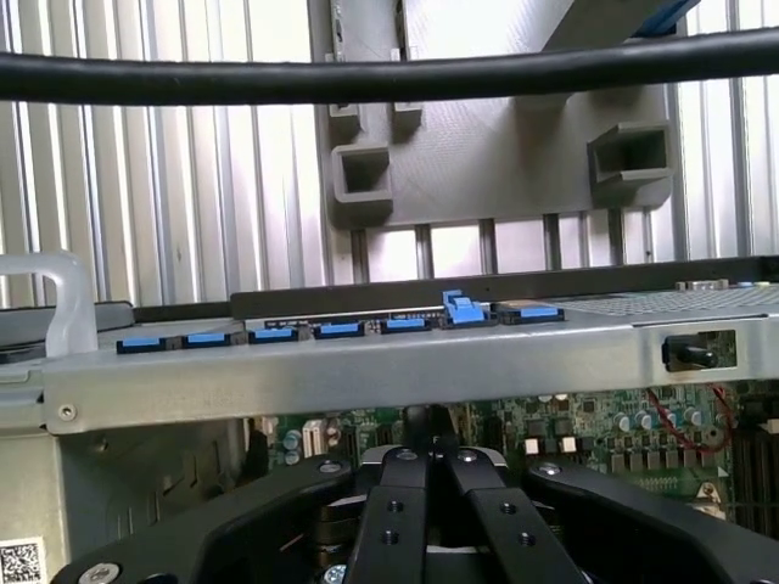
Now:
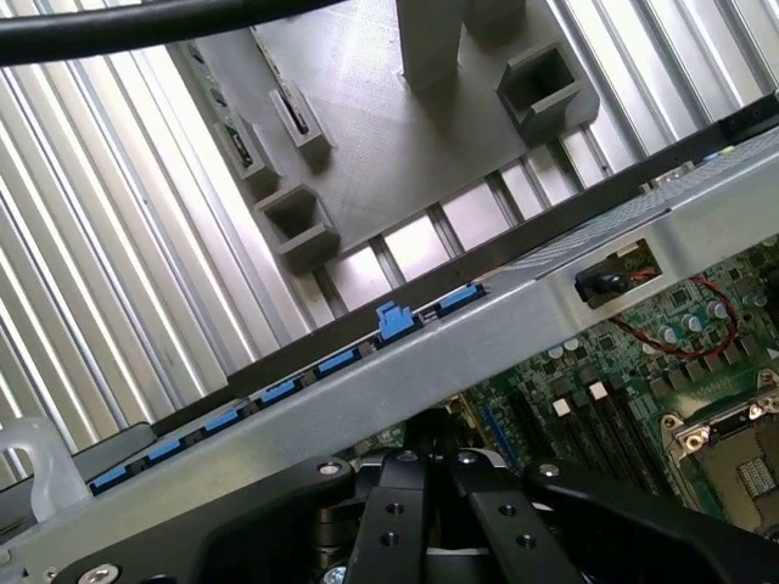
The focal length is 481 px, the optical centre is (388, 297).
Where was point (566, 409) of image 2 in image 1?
[535, 449]
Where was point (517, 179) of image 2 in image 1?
[571, 230]
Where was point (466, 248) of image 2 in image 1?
[501, 271]
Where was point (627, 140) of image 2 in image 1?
[675, 238]
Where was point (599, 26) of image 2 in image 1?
[696, 128]
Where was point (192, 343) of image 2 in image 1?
[207, 248]
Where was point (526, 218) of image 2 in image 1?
[564, 267]
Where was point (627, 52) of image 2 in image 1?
[709, 163]
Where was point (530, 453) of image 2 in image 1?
hidden
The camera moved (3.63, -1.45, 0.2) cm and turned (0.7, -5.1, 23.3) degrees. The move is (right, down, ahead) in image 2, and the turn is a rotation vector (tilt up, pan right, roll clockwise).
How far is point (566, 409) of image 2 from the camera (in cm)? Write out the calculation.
Same point in image 1: (535, 449)
Lens distortion: small
Without the rotation = (535, 449) rotated by (-0.7, 5.1, -23.3) degrees = (635, 379)
Disparity in x = 635 - 566 = 69 px
Pixels from centre = 635 - 388 = 247 px
Depth = (focal length · move right - pixels from centre · move ahead) / disparity = (481 · 3.63 - 247 · 0.2) / 69 = (1746.03 - 49.4) / 69 = 1696.63 / 69 = 24.6 cm
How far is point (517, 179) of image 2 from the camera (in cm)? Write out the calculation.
Same point in image 1: (571, 230)
Lens distortion: small
Without the rotation = (571, 230) rotated by (-0.7, 5.1, -23.3) degrees = (578, 156)
Disparity in x = 578 - 517 = 61 px
Pixels from centre = 578 - 388 = 190 px
Depth = (focal length · move right - pixels from centre · move ahead) / disparity = (481 · 3.63 - 190 · 0.2) / 61 = (1746.03 - 38) / 61 = 1708.03 / 61 = 28.0 cm
